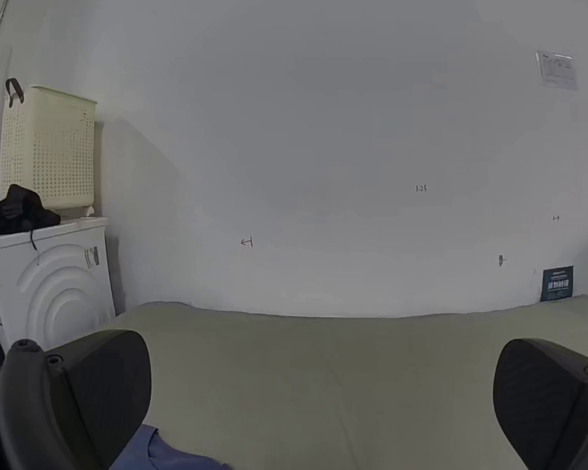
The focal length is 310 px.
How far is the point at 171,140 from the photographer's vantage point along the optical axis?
1.170m

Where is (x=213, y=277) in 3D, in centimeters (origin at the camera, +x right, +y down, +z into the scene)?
(-32.6, 17.5, 122.5)

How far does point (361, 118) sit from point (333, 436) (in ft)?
3.197

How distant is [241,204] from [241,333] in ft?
1.537

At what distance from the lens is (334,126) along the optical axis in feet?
3.465

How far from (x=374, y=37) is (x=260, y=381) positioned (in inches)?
47.05

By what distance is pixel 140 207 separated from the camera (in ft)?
4.078

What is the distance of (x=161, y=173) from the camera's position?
47.26 inches

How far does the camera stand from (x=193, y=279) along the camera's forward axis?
4.078 ft

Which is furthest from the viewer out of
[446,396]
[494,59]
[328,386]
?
[494,59]

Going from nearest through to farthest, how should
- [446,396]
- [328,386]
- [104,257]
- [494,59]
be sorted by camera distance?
[446,396] < [328,386] < [494,59] < [104,257]

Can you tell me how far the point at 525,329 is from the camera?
0.814 m

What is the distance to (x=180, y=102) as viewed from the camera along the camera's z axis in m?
1.138

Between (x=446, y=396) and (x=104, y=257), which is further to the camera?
(x=104, y=257)

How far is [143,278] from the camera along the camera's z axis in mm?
1291

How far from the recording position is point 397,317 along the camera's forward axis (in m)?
1.096

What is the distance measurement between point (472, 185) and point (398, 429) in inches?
34.68

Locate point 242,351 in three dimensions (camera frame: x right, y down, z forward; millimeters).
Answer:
(-155, 344, 870)

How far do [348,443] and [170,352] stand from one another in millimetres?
563

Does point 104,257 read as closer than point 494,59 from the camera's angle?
No

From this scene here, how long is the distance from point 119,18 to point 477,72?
1.665m

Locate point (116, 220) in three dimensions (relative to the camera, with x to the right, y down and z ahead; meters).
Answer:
(-0.810, -0.042, 1.276)

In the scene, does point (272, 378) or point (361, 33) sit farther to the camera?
point (361, 33)
